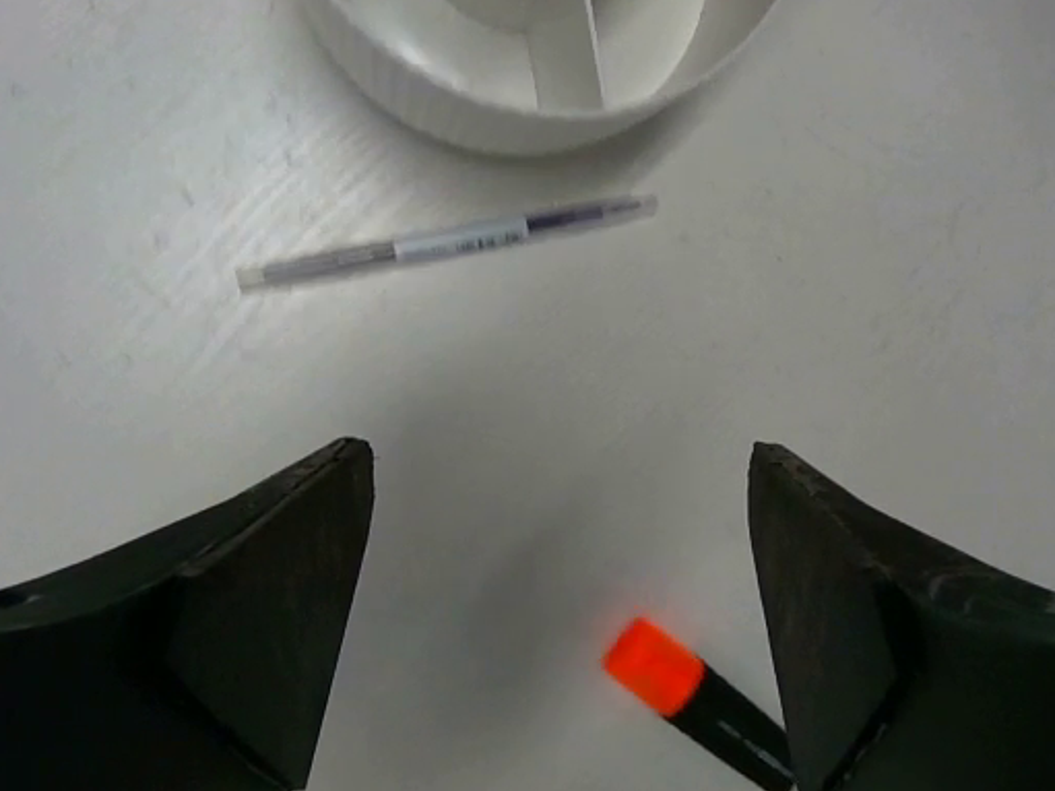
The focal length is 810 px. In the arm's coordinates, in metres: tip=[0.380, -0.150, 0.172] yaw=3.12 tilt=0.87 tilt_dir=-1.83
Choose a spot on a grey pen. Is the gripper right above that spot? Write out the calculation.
Grey pen: at (488, 236)
Spot straight below the gripper: (460, 395)
Error right in the picture ≈ 0.010 m
Error up in the picture ≈ 0.058 m
Picture right, in the arm's axes = (cos(yaw), sin(yaw)) = (cos(3.12), sin(3.12)) = (-1.000, 0.022)
Picture up, in the arm's axes = (-sin(yaw), cos(yaw)) = (-0.022, -1.000)
Move = error right * picture right + error up * picture up = 0.010 * (-1.000, 0.022) + 0.058 * (-0.022, -1.000) = (-0.011, -0.058) m
New position = tip + move = (0.380, -0.150) + (-0.011, -0.058) = (0.369, -0.208) m
Distance to move = sqrt((-0.011)^2 + (-0.058)^2) = 0.059 m
Lined up (within 0.02 m)? 0.059 >= 0.02, so no
